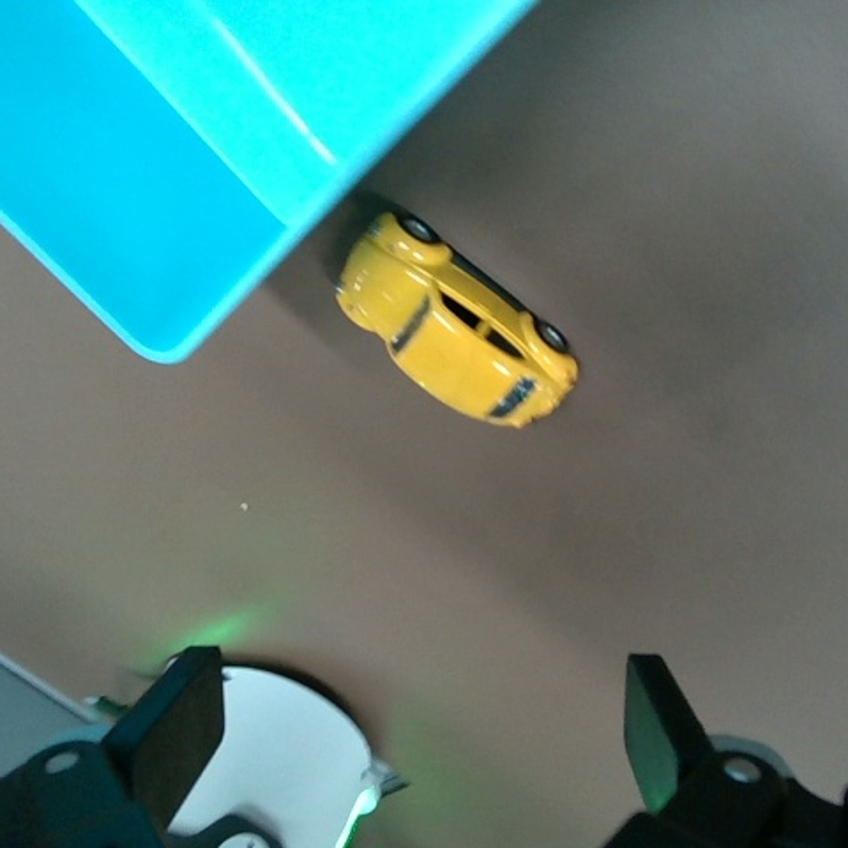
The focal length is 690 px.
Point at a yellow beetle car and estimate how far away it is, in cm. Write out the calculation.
Pixel: (453, 327)
Edges: (353, 249), (553, 409)
Apparent size = √((553 − 353)² + (409 − 249)²) = 256 px
True size ≈ 10.5 cm
Distance = focal length × true size / apparent size = 690 × 10.5 / 256 = 28.3 cm
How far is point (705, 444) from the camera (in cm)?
30.1
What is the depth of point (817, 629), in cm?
34.2
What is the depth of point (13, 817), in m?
0.097
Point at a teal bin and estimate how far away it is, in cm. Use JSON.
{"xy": [158, 142], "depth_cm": 25.3}
